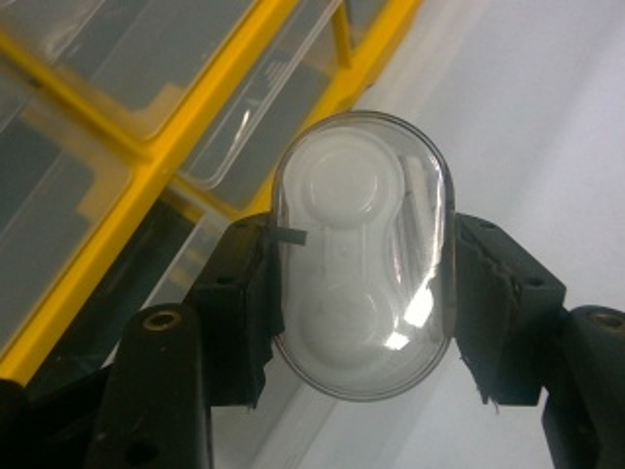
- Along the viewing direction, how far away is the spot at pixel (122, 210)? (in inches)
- Looks like 6.0 in.
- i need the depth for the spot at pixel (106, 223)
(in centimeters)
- I'd estimate 15.2 cm.
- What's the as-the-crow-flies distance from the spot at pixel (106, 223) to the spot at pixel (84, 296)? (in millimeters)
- It comes to 28 mm.
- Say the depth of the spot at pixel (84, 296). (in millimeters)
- Maybe 154 mm.
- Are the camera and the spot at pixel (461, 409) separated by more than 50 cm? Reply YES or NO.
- NO
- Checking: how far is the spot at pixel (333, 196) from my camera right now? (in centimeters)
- Around 8.0 cm.
